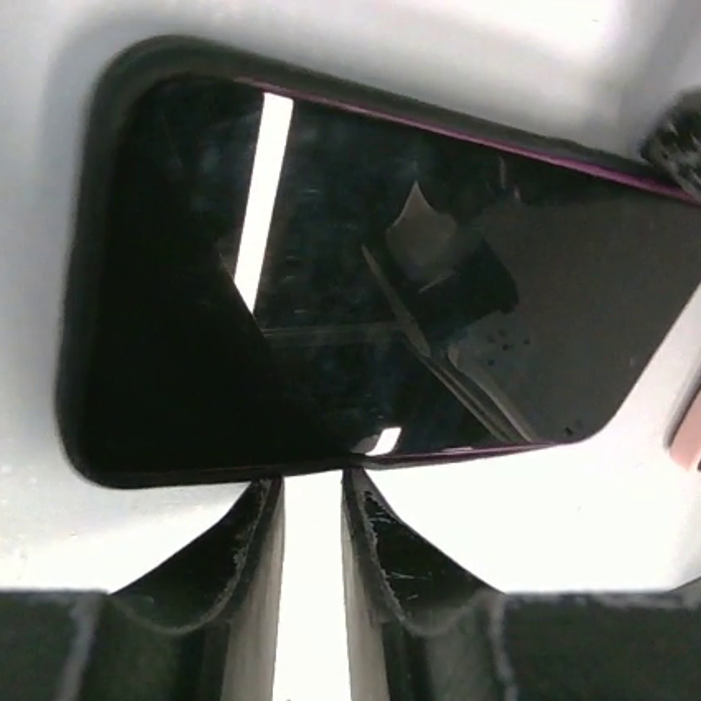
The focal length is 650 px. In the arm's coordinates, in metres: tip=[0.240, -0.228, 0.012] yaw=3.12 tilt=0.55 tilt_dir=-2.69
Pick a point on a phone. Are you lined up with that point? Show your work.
Phone: pixel (333, 273)
Spot straight below the gripper: (309, 477)
Error right in the picture ≈ 0.005 m
Error up in the picture ≈ 0.051 m
Picture right, in the arm's axes = (cos(yaw), sin(yaw)) = (cos(3.12), sin(3.12)) = (-1.000, 0.022)
Picture up, in the arm's axes = (-sin(yaw), cos(yaw)) = (-0.022, -1.000)
Move = error right · picture right + error up · picture up = 0.005 · (-1.000, 0.022) + 0.051 · (-0.022, -1.000) = (-0.006, -0.051) m
Target = tip + move = (0.240, -0.228) + (-0.006, -0.051) = (0.234, -0.279) m
Distance to move = √((-0.006)² + (-0.051)²) = 0.051 m
Lined up (within 0.02 m)? 0.051 ≥ 0.02, so no
